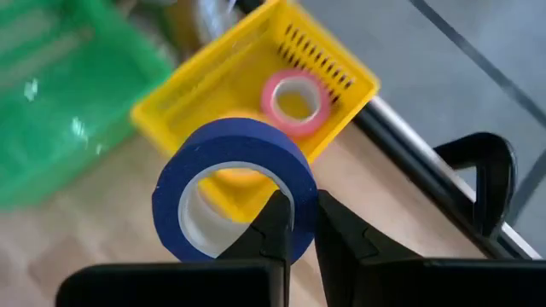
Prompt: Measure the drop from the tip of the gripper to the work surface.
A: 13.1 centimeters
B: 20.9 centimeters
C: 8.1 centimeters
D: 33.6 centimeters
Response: A

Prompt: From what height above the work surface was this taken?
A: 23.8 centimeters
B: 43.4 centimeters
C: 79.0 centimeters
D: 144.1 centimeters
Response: A

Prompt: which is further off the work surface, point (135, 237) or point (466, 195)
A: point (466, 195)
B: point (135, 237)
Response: A

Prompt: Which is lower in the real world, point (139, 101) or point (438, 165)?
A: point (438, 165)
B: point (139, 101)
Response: A

